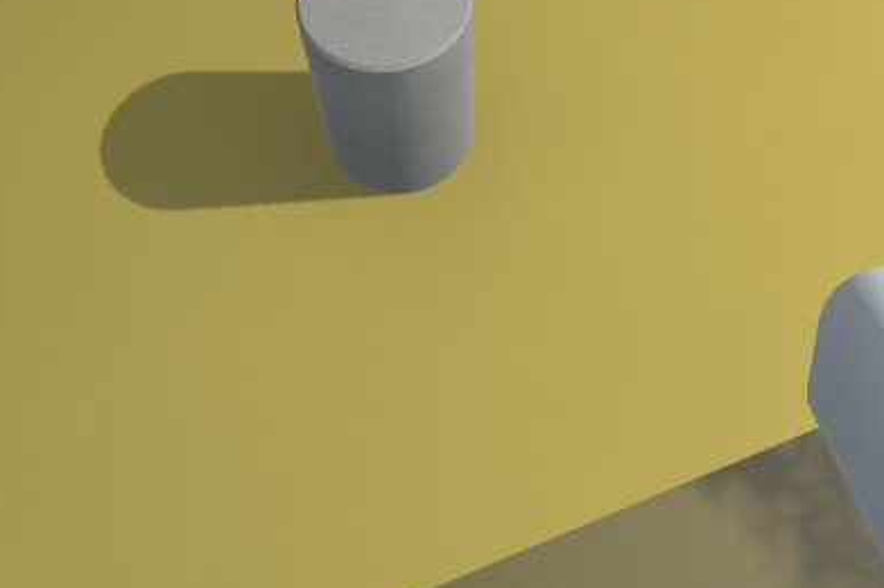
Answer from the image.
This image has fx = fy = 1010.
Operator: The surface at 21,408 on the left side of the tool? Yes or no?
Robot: Yes.
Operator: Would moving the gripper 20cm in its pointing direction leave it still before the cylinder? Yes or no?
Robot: No.
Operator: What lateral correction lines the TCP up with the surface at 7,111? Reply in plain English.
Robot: My estimate is 9.3cm left.
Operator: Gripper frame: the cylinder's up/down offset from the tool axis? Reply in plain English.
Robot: Should be 0.3cm up.
